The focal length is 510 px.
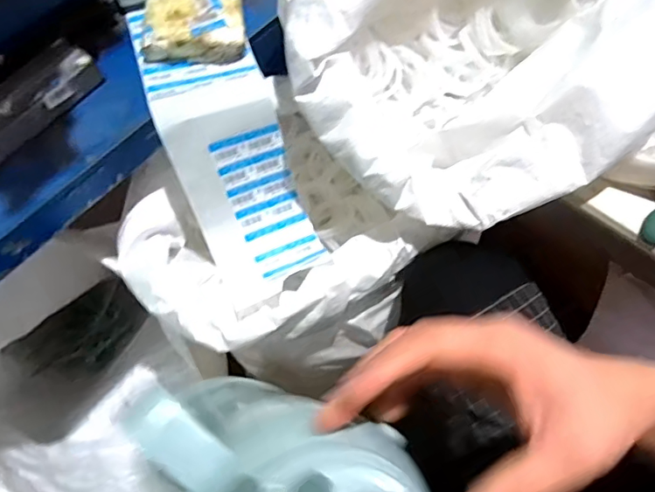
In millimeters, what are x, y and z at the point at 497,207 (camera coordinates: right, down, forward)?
(160, -36, 463)

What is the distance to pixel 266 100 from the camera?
1.651 ft

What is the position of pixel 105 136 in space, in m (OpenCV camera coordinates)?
(-0.210, -0.105, 0.506)

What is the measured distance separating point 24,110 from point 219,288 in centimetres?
23.9

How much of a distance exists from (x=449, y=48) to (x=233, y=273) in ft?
1.101

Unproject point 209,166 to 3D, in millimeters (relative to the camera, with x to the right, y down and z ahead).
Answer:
(-117, -81, 524)

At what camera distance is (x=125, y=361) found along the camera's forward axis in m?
0.889

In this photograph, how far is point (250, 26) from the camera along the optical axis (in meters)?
0.549

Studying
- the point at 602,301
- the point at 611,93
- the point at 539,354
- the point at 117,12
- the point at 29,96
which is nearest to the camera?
the point at 539,354

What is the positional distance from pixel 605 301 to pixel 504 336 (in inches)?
23.94

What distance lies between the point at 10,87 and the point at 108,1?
141 mm

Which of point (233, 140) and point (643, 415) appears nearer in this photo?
point (643, 415)

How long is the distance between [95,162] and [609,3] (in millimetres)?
501

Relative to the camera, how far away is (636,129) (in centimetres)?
43.6

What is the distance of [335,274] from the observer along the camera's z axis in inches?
20.26

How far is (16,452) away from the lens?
712mm

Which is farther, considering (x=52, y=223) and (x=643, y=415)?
(x=52, y=223)

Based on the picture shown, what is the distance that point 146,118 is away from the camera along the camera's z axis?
503 mm

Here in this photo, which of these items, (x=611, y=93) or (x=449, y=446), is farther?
(x=449, y=446)

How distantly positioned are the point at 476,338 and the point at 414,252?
0.281 metres

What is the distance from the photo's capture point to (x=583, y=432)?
23.1 centimetres

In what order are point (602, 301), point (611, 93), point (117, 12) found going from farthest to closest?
point (602, 301) > point (117, 12) > point (611, 93)

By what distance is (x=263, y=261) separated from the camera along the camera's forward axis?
21.75 inches
